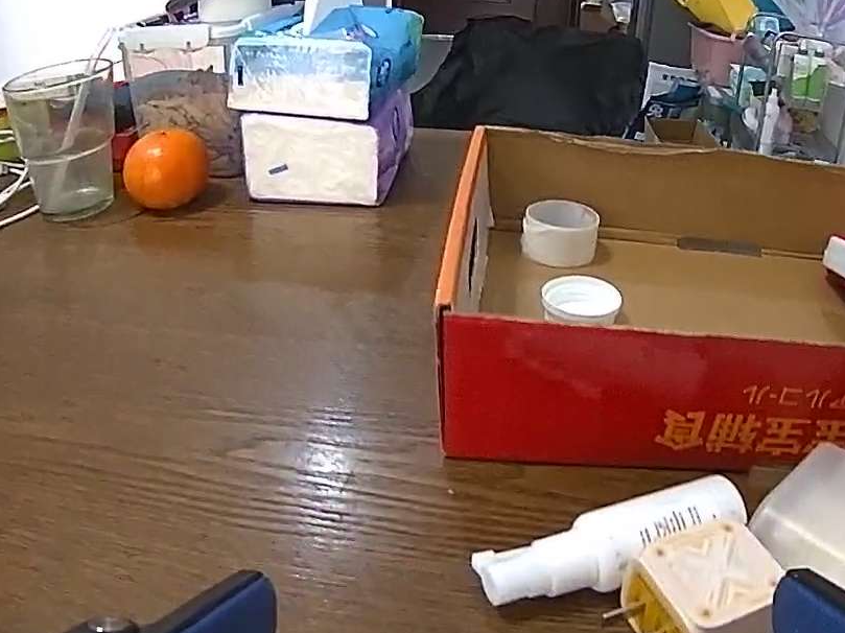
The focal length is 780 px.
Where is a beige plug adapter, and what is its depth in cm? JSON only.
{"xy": [697, 603], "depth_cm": 22.9}
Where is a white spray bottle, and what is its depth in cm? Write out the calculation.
Position in the image: (615, 540)
Opposite edges: (598, 509), (623, 576)
Size in pixels = √((623 − 598)² + (576 − 509)²) = 72 px
Actual size ≈ 2.5 cm
Depth = focal length × actual size / size in pixels = 780 × 2.5 / 72 = 27.1 cm
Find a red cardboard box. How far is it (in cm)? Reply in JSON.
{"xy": [740, 407], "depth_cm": 30.1}
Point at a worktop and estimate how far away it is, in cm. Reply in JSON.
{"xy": [112, 419], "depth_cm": 32.5}
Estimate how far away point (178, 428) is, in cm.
32.4
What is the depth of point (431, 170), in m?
0.590
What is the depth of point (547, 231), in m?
0.451
